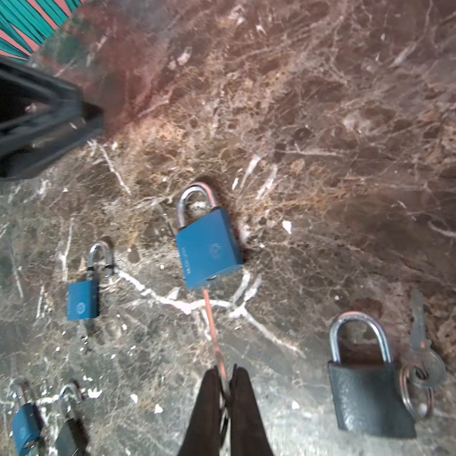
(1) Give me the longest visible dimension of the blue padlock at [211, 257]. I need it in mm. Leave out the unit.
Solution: 69
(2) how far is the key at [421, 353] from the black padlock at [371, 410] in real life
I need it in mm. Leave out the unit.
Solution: 34
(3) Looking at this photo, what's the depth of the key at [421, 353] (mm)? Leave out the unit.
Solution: 117
